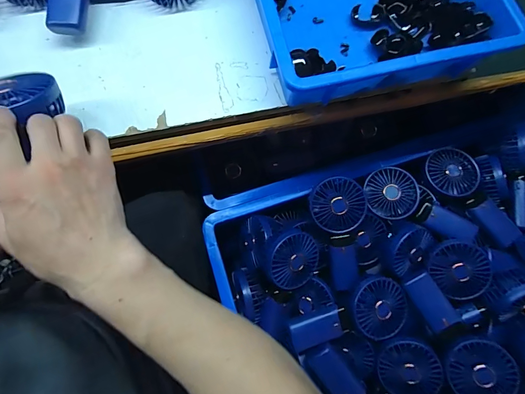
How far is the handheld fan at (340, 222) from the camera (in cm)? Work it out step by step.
Edges: (325, 179), (358, 282)
Actual span ~ 17.0 cm
Apparent span = sqrt((358 - 325)**2 + (282 - 179)**2) = 108 px
Focal length ~ 350 px
Depth = focal length * actual span / apparent span = 350 * 17.0 / 108 = 55.1 cm
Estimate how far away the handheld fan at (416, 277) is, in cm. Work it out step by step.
Edges: (401, 223), (439, 334)
Actual span ~ 17.7 cm
Apparent span = sqrt((439 - 401)**2 + (334 - 223)**2) = 117 px
Depth = focal length * actual span / apparent span = 350 * 17.7 / 117 = 52.9 cm
